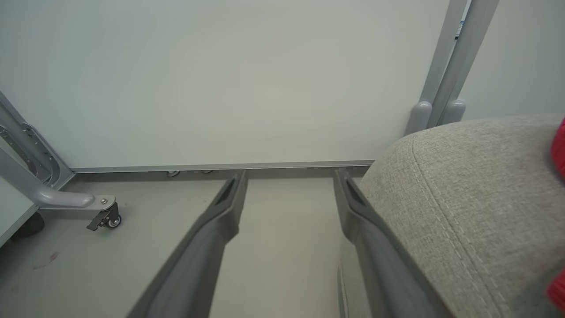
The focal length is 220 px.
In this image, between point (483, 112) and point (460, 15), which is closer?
point (460, 15)

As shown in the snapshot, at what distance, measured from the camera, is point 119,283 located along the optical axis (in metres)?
0.438

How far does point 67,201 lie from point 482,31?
3.127 feet

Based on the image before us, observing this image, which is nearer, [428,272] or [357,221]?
[357,221]

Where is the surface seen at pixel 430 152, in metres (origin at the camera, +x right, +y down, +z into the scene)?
(0.132, -0.006, 0.190)

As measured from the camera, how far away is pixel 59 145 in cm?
56.5

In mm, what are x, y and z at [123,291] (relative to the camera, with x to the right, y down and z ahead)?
(-324, 271, 424)

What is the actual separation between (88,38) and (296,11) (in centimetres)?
39.6

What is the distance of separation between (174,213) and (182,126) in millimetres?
232

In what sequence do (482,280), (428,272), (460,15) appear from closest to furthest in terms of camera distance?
(482,280) → (428,272) → (460,15)

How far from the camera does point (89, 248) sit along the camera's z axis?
1.649ft

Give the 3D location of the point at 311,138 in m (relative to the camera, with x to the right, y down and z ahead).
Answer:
(0.071, -0.049, 0.521)

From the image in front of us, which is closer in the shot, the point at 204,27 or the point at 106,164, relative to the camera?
the point at 204,27

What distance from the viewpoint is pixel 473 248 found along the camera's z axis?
12.3cm

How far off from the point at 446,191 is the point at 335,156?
403 millimetres

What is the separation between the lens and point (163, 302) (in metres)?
0.053

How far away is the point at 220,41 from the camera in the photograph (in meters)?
0.392

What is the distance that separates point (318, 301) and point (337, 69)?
437 millimetres

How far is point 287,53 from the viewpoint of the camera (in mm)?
403

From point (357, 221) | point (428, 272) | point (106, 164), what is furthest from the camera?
point (106, 164)

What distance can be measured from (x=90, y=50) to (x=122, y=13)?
0.370ft

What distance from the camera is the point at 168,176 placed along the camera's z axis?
2.233 ft

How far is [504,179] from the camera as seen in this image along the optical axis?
14.1 centimetres
